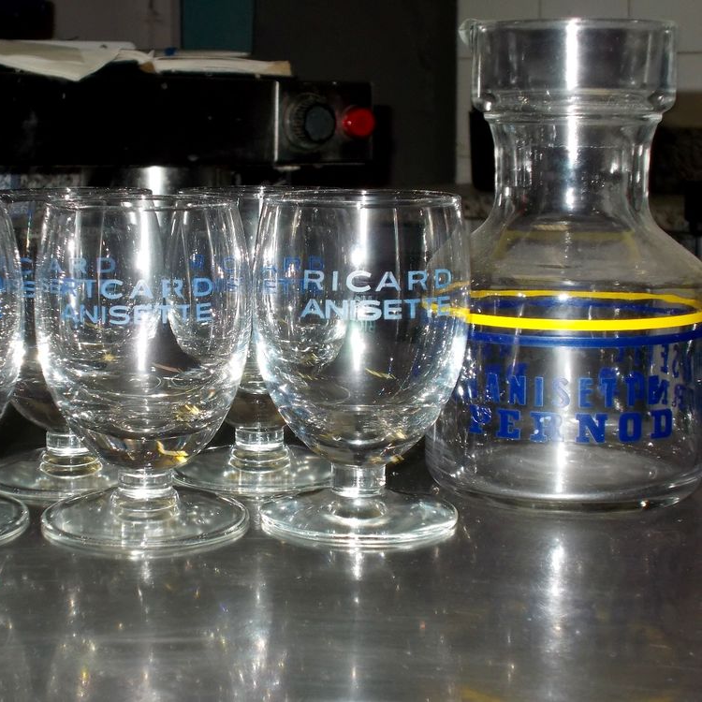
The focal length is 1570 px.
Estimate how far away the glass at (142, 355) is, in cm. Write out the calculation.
Edge pixels: (142, 195), (142, 558)
Physical span ≈ 12.5 cm
Span in pixels = 558 − 195 = 363 px
Depth = focal length × physical span / span in pixels = 1570 × 12.5 / 363 = 54.1 cm
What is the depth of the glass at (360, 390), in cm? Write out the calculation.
Edge pixels: (360, 190), (360, 549)
Physical span ≈ 12.5 cm
Span in pixels = 549 − 190 = 359 px
Depth = focal length × physical span / span in pixels = 1570 × 12.5 / 359 = 54.7 cm
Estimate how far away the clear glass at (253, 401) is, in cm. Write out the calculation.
Edge pixels: (255, 185), (255, 499)
Physical span ≈ 12.2 cm
Span in pixels = 499 − 185 = 314 px
Depth = focal length × physical span / span in pixels = 1570 × 12.2 / 314 = 61.0 cm
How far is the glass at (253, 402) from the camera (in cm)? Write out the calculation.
Edge pixels: (255, 185), (253, 498)
Physical span ≈ 12.1 cm
Span in pixels = √((255 − 253)² + (498 − 185)²) = 313 px
Depth = focal length × physical span / span in pixels = 1570 × 12.1 / 313 = 60.7 cm
